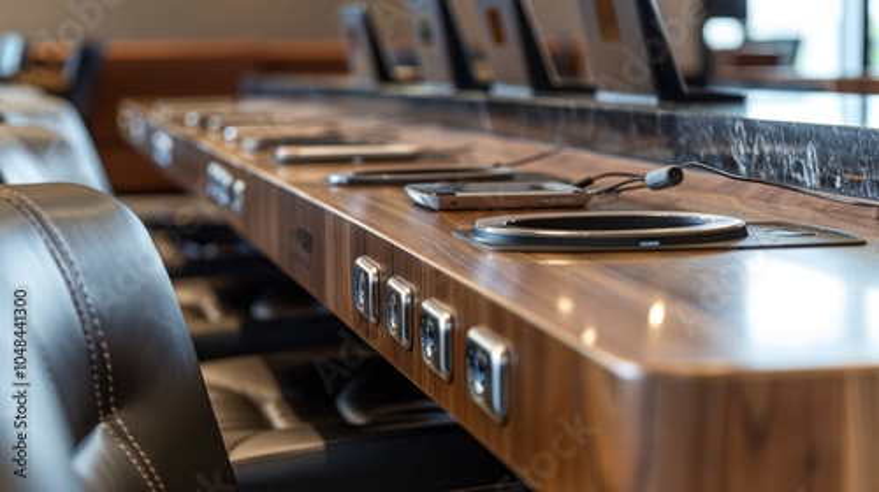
Of the outlet faceplate at pixel 487,371 and point 842,166, the one sitting further away is point 842,166.
Looking through the camera, the circular charger mat at pixel 642,232 is about 4 feet away.
Along the camera's viewing axis, point 130,308 is 4 feet out.
Looking through the camera, point 370,282 is about 4 feet away.
